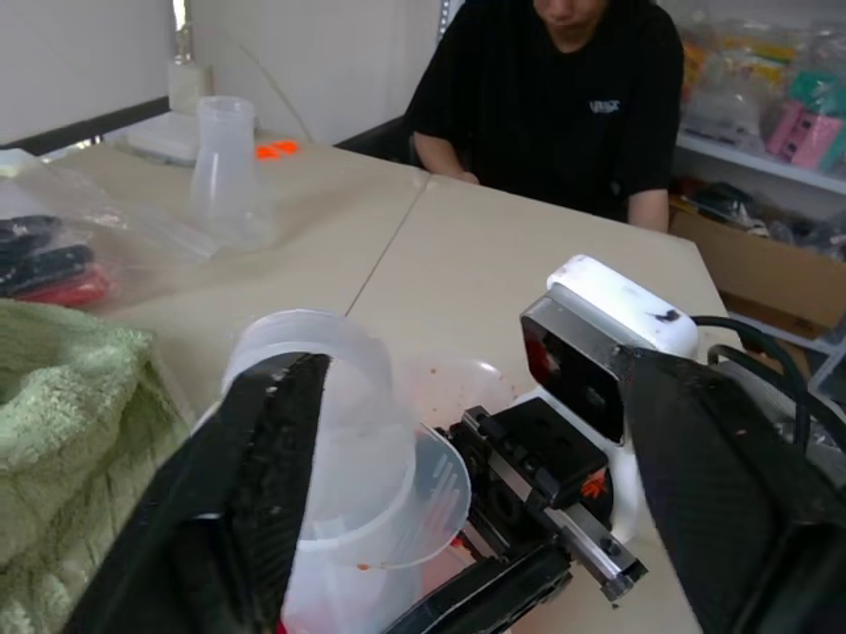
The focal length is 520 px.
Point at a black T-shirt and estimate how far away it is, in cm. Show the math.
Position in the image: (574, 131)
Edge pixels: (432, 60), (677, 122)
Size in the image = √((677 − 432)² + (122 − 60)²) = 253 px
Actual size ≈ 47.7 cm
Depth = focal length × actual size ÷ size in the image = 520 × 47.7 ÷ 253 = 98.0 cm
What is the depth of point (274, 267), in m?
0.500
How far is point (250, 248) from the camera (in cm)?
51.7
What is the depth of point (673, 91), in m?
0.930
